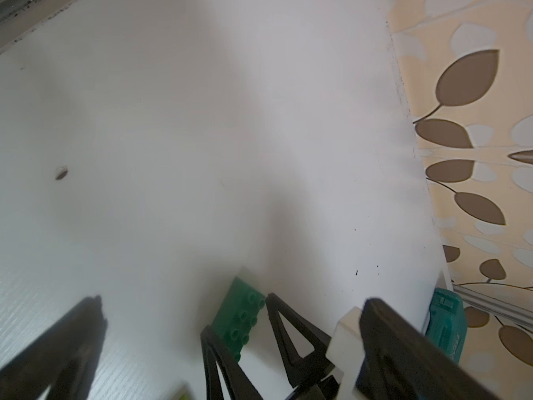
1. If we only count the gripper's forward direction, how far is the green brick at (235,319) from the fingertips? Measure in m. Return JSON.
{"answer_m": 0.094}
